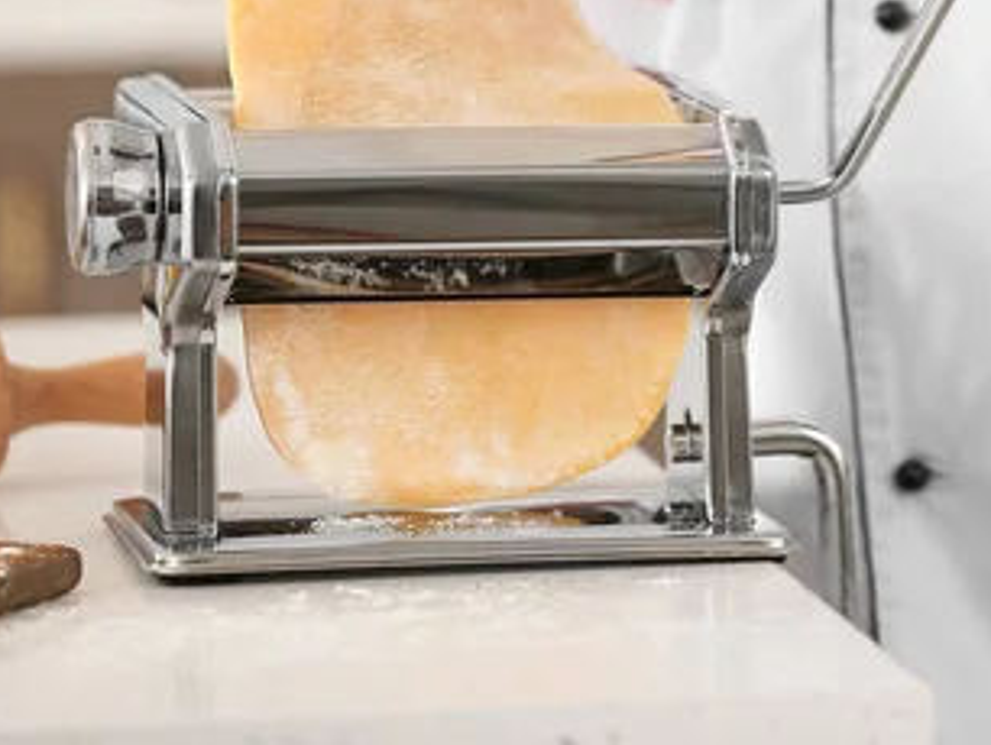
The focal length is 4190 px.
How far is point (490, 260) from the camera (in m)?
1.240
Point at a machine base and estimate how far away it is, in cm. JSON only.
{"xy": [429, 536], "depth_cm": 122.8}
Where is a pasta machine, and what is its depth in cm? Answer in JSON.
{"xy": [474, 254], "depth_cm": 122.3}
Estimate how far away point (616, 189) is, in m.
1.224
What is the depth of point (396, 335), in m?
1.243
